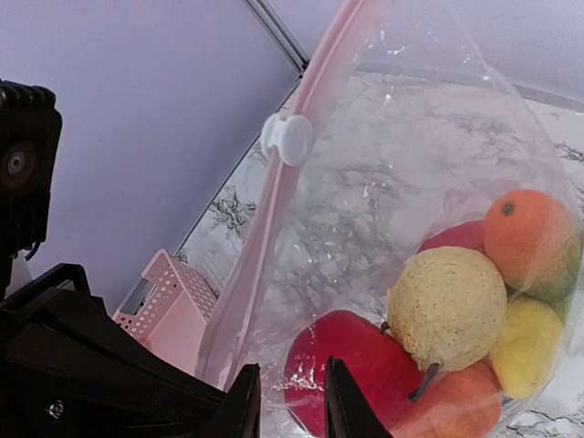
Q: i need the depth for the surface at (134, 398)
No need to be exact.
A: 8 centimetres
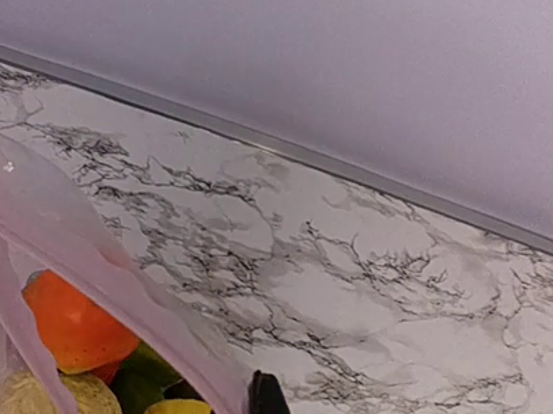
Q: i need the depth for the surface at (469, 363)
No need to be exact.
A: 45 centimetres
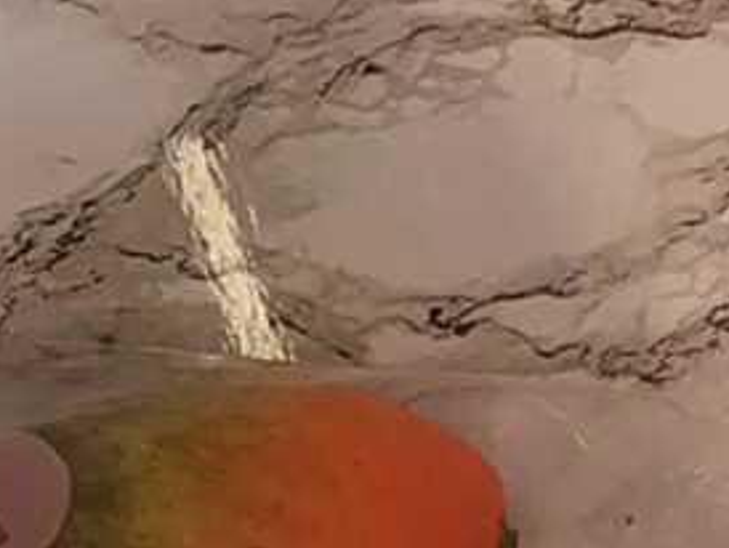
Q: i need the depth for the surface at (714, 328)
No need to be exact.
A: 18 centimetres
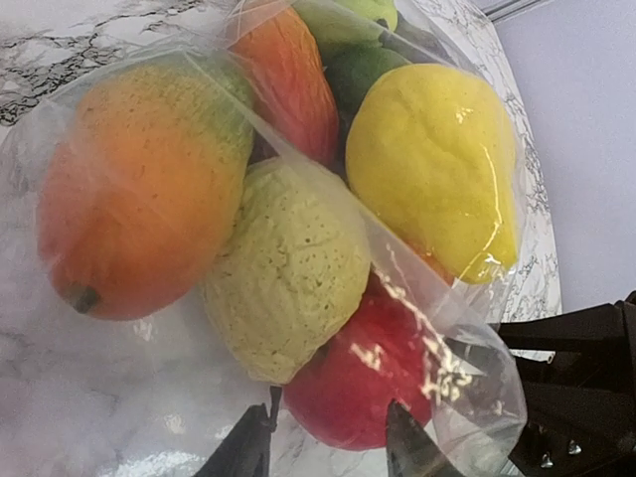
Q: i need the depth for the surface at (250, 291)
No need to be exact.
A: 11 centimetres
